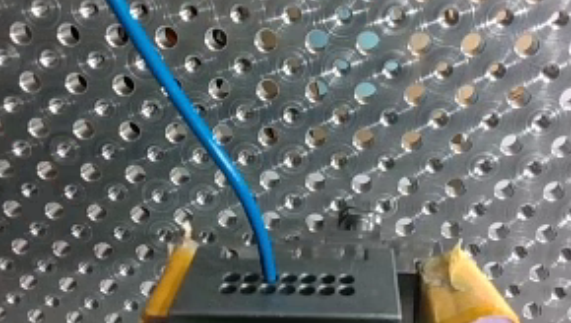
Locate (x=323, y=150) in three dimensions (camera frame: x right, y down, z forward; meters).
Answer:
(0.016, -0.005, 0.250)

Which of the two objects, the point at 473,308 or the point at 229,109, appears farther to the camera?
the point at 229,109

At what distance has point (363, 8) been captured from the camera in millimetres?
227

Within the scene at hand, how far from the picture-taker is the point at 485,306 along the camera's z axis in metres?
0.11

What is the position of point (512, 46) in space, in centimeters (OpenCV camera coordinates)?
(8.7, -4.4, 22.5)

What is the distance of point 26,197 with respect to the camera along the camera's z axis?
27.7cm

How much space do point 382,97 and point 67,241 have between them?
0.528 feet

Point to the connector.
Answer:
(288, 300)

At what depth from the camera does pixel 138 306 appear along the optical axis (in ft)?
0.96

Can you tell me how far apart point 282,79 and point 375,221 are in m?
0.07

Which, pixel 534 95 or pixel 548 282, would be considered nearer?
pixel 534 95

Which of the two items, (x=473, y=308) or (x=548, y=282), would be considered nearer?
(x=473, y=308)

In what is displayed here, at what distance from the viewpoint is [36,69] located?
253 mm

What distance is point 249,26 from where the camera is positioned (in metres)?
0.23

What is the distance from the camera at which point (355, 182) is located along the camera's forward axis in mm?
254

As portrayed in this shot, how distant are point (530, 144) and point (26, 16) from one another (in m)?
0.21

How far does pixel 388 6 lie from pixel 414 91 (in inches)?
1.36

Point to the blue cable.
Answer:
(190,111)

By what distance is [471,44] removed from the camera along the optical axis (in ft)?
0.74
